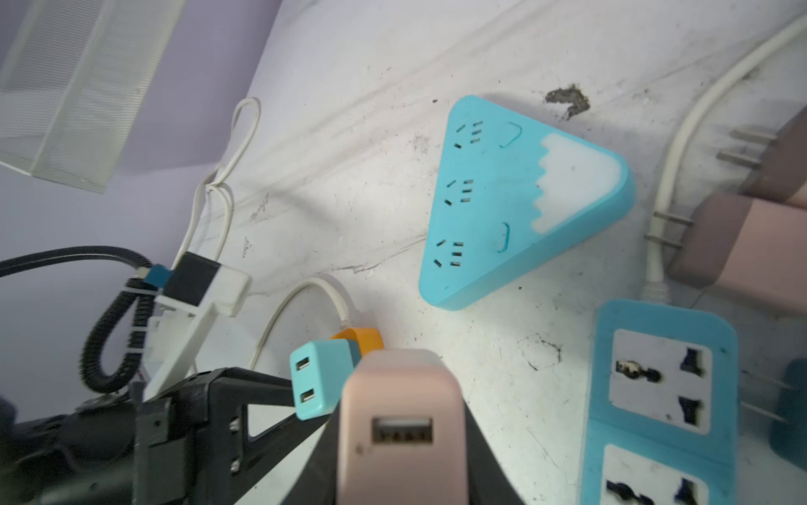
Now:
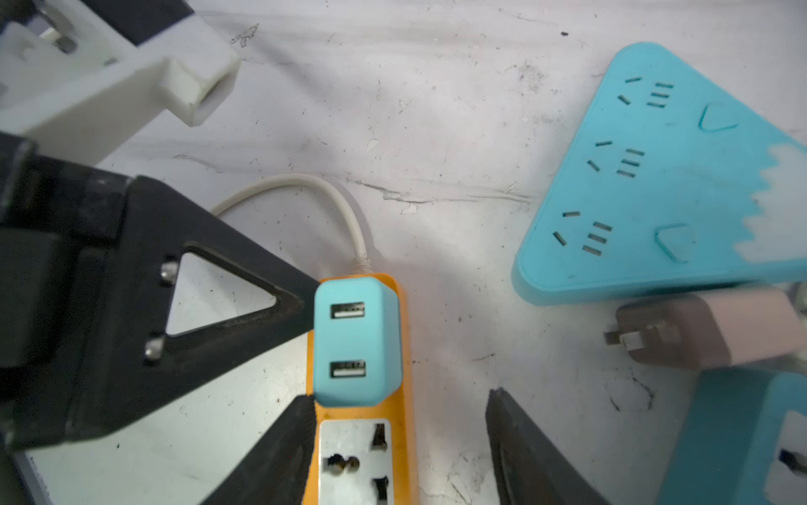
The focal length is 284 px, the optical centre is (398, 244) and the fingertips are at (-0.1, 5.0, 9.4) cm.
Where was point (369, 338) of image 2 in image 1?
[313, 374]
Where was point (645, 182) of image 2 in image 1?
[476, 201]
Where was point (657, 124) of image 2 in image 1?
[477, 155]
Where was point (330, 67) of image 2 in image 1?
[309, 198]
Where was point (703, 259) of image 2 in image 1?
[514, 243]
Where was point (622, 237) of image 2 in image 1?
[469, 248]
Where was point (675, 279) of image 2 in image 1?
[501, 265]
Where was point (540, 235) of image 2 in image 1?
[427, 265]
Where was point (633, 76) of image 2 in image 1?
[460, 125]
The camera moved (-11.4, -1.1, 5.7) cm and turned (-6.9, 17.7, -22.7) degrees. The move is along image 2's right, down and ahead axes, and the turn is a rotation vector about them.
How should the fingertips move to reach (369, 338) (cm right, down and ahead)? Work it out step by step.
Same point in image 1: (313, 374)
Lens distortion: small
With the camera's turn undone = (313, 374) rotated by (6.9, -17.7, 22.7) degrees = (166, 288)
Disparity in x = 166 - 369 = -203 px
Pixels from centre = 166 - 398 = -232 px
Depth = (focal length · move right - pixels from centre · move ahead) / disparity = (284 · (-11.4) - (-232) · 5.7) / (-203) = (-3237.6 - (-1322.4)) / (-203) = -1915.2 / (-203) = 9.4 cm
Right of the camera ≈ -1.0 cm
Down from the camera ≈ 2.9 cm
Offset = (right, down, depth) - fingertips = (-1.0, 2.9, 9.4) - (-0.1, 5.0, 9.4) = (-0.9, -2.1, 0.0) cm
Between the fingers? no
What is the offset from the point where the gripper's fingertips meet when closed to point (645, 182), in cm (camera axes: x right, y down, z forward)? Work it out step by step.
Same point in image 1: (476, 201)
Lens distortion: small
With the camera's turn undone = (476, 201) rotated by (6.9, -17.7, 22.7) degrees = (406, 185)
Disparity in x = 406 - 645 = -239 px
Pixels from centre = 406 - 398 = 8 px
Depth = (focal length · move right - pixels from centre · move ahead) / disparity = (284 · (-11.4) - 8 · 5.7) / (-239) = (-3237.6 - 45.6) / (-239) = -3283.2 / (-239) = 13.7 cm
Right of the camera ≈ 11.9 cm
Down from the camera ≈ -2.8 cm
Offset = (right, down, depth) - fingertips = (11.9, -2.8, 13.7) - (-0.1, 5.0, 9.4) = (12.0, -7.8, 4.3) cm
Between the fingers? no
